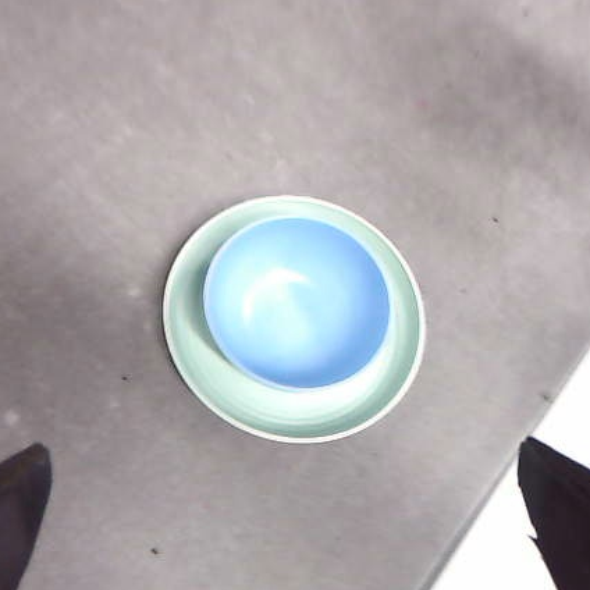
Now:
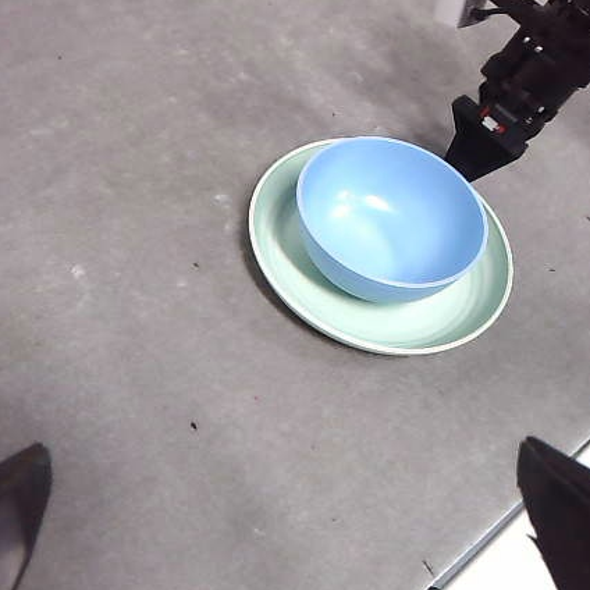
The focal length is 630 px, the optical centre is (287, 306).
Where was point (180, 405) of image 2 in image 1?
[139, 535]
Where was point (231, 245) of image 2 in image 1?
[155, 347]
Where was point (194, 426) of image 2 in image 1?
[154, 552]
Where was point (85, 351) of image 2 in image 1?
hidden
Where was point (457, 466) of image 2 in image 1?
[394, 525]
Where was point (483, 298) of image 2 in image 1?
[401, 348]
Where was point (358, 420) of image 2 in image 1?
[302, 504]
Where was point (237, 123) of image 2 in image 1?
[134, 195]
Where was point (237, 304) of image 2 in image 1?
[172, 412]
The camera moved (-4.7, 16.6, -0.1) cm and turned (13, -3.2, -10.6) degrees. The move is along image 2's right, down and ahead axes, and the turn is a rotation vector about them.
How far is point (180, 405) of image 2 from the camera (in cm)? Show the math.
Match in image 1: (139, 535)
Lens distortion: small
Without the rotation = (139, 535) rotated by (-13, 3.2, 10.6) degrees = (104, 676)
Parallax in y = 676 - 405 = 271 px
Pixels from centre = 676 - 306 = 370 px
Depth = (focal length * move down - pixels from centre * move ahead) / parallax = (630 * 16.6 - 370 * (-0.1)) / 271 = (10458 - (-37)) / 271 = 10495 / 271 = 38.7 cm
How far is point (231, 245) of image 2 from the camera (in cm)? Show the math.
Match in image 1: (155, 347)
Lens distortion: small
Without the rotation = (155, 347) rotated by (-13, 3.2, 10.6) degrees = (168, 470)
Parallax in y = 470 - 245 = 225 px
Pixels from centre = 470 - 306 = 164 px
Depth = (focal length * move down - pixels from centre * move ahead) / parallax = (630 * 16.6 - 164 * (-0.1)) / 225 = (10458 - (-16.4)) / 225 = 10474.4 / 225 = 46.6 cm
